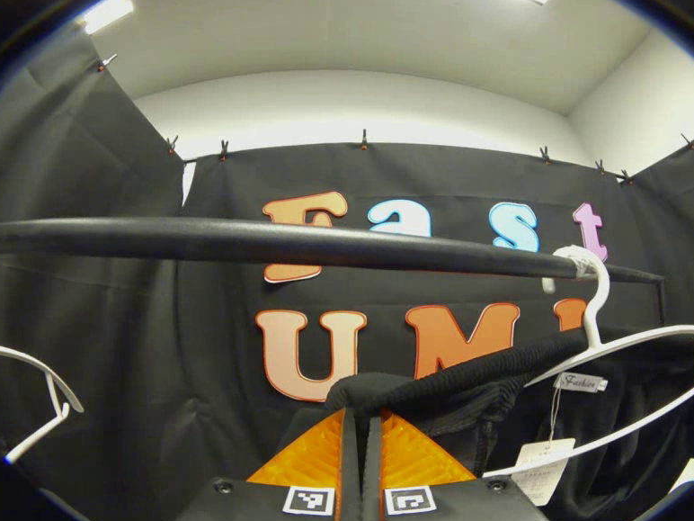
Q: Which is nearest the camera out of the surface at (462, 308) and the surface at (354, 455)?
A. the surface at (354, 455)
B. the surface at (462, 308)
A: A.
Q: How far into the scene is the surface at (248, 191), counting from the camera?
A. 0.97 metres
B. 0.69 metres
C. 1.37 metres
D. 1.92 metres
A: A.
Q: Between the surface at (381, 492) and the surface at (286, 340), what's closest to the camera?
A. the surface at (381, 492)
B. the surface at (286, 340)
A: A.
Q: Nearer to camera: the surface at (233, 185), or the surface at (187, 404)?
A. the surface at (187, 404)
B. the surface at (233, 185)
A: A.
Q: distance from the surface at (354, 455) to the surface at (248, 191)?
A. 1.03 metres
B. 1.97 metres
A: A.
